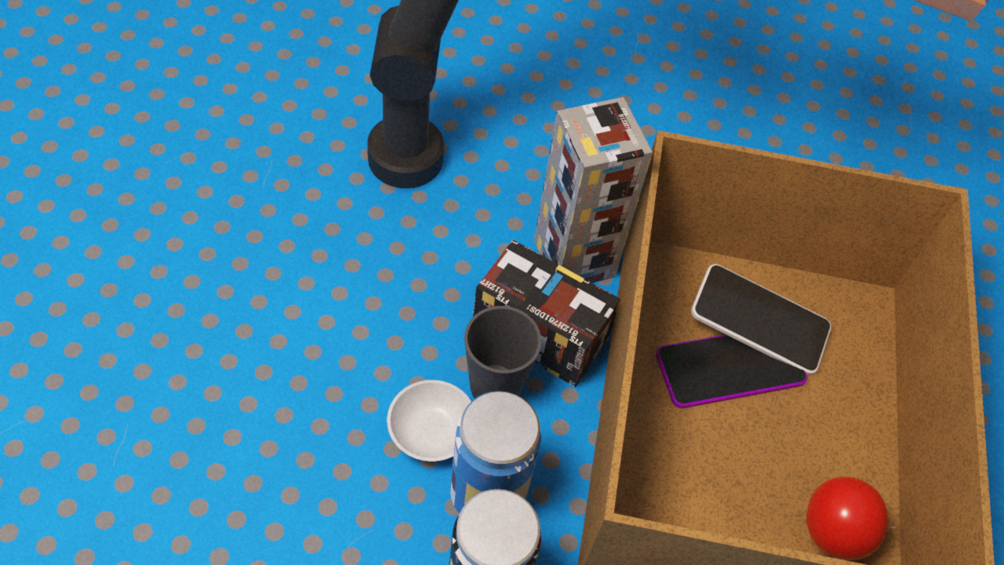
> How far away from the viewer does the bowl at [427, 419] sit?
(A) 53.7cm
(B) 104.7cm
(B) 104.7cm
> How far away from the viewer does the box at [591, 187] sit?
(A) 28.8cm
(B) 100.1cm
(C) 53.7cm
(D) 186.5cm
(B) 100.1cm
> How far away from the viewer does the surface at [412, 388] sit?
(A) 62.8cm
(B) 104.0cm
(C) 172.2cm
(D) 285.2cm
(B) 104.0cm
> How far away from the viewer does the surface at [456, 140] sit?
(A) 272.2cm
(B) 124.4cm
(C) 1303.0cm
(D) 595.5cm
(B) 124.4cm
